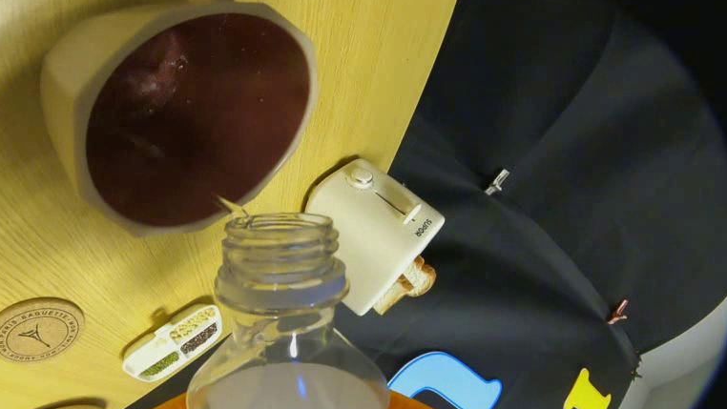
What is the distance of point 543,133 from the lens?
90.4 cm

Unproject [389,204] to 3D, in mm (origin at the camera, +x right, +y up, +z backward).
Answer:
(34, 1, -400)

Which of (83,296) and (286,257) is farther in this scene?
(83,296)

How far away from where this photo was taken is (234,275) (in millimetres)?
77

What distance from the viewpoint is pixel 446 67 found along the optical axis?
970 millimetres

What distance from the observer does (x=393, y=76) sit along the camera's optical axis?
1.324 ft

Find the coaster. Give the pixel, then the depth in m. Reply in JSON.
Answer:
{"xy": [35, 331], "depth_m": 0.130}

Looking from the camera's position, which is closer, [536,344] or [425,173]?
[536,344]

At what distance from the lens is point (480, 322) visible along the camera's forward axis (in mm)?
759

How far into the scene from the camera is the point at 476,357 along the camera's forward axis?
68.4cm

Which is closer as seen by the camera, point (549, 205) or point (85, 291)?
point (85, 291)

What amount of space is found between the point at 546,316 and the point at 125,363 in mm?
1096

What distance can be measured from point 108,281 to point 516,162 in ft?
3.728

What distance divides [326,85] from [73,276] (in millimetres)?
309

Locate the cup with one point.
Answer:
[196,112]

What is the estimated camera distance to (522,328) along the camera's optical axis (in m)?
0.783

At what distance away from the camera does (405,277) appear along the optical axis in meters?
0.425

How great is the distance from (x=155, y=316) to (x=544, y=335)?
1.021 m

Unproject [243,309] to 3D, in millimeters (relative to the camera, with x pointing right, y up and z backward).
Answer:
(-31, -32, -74)
